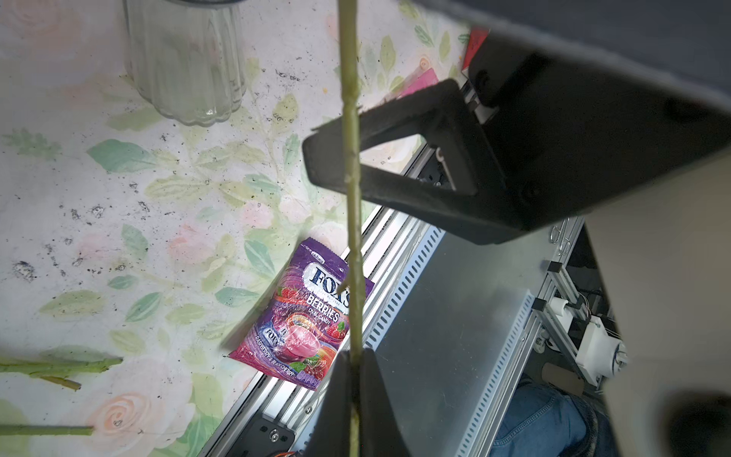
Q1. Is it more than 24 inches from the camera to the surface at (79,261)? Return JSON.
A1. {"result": false}

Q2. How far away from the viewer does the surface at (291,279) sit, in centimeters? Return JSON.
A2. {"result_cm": 33.2}

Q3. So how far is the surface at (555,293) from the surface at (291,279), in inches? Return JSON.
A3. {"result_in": 30.4}

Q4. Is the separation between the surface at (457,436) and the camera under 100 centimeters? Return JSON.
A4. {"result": true}

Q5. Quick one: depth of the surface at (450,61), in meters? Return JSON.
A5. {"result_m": 0.482}

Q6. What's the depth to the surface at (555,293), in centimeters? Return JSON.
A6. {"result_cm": 72.7}

